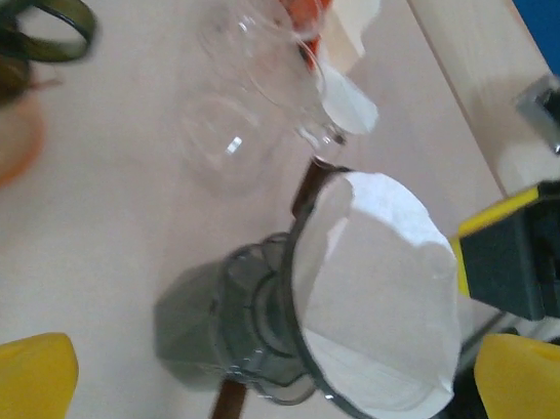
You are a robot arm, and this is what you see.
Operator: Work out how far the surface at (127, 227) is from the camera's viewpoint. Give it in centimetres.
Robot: ~30.2 cm.
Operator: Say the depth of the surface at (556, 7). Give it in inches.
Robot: ~23.7 in.
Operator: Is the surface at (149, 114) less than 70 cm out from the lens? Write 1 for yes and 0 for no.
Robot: 1
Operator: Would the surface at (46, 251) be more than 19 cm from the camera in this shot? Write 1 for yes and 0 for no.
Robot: 1
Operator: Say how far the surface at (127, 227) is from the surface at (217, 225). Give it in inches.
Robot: ~3.0 in.
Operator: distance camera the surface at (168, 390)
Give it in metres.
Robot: ~0.279 m.
